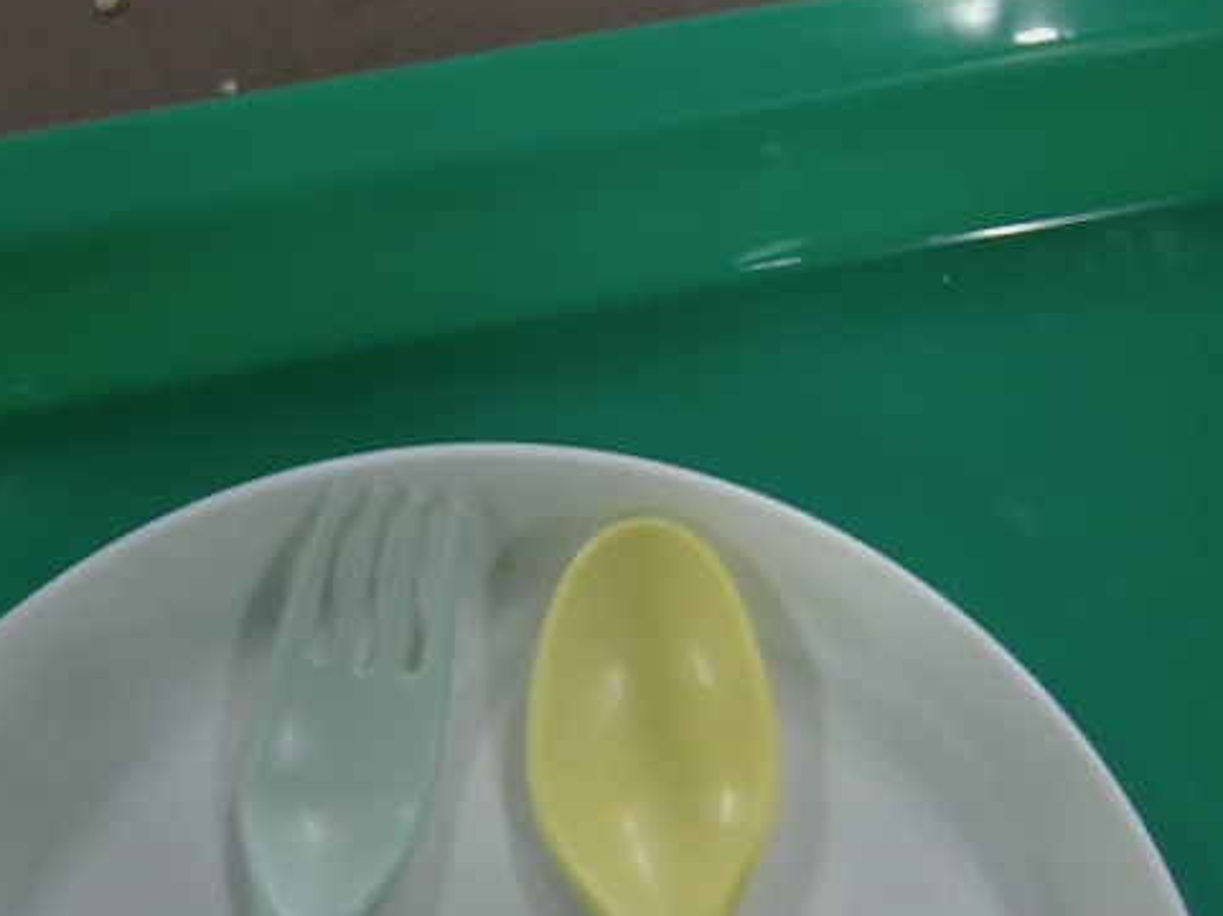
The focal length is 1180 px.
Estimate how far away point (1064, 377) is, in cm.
17.9
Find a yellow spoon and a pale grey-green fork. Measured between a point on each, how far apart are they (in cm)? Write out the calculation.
Yellow spoon: pixel (652, 751), depth ~ 15.6 cm
Pale grey-green fork: pixel (331, 751), depth ~ 15.7 cm
Gap in the image plane ~ 4.3 cm
Depth gap = 15.7 - 15.6 = 0.1 cm
Straight-line distance = sqrt(gap in the image plane**2 + depth gap**2) = sqrt(4.3**2 + 0.1**2) = 4.3 cm
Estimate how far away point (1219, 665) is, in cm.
17.5
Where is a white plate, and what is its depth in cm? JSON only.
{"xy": [980, 902], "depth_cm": 16.5}
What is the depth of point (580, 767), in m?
0.156
